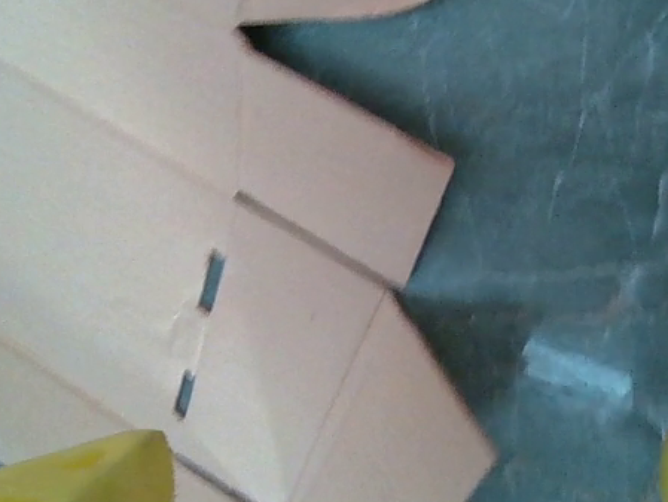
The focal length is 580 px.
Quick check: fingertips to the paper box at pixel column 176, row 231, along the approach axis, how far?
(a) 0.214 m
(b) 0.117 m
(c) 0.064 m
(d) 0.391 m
c

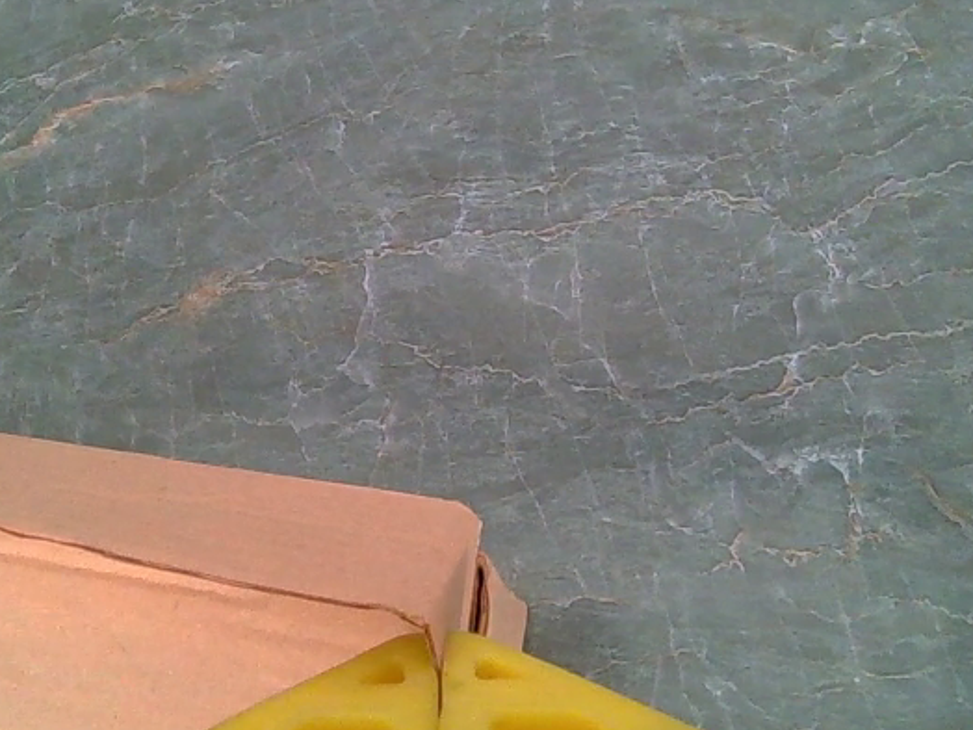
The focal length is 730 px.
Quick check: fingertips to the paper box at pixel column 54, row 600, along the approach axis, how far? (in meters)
0.018 m

